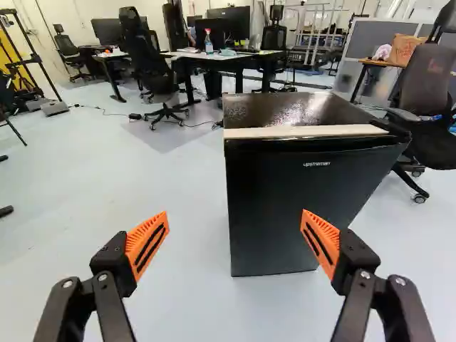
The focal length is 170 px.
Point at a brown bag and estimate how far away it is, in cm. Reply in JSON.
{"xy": [405, 50], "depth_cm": 192.6}
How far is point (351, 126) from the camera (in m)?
0.46
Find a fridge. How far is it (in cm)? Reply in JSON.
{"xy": [285, 207], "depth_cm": 54.4}
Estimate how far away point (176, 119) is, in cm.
232.0
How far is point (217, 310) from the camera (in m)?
0.78
